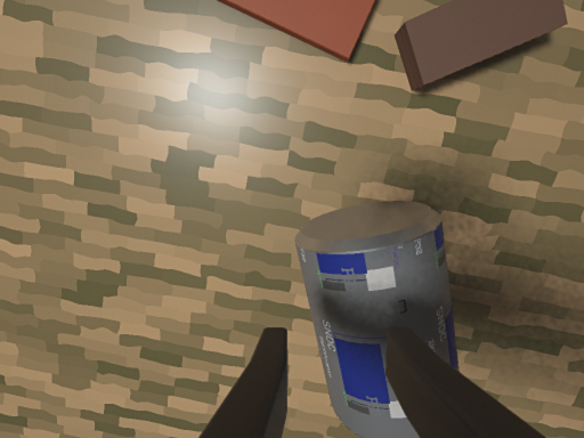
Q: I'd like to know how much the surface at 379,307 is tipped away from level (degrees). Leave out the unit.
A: 7
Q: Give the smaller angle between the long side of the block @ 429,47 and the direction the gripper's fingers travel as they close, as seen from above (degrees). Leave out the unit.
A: 22
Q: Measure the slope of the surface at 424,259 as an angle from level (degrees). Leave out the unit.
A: 31
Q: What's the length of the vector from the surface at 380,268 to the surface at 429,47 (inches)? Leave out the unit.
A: 5
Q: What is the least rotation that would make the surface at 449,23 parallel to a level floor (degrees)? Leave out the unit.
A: 0
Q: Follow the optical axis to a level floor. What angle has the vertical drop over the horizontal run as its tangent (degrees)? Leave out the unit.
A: 76
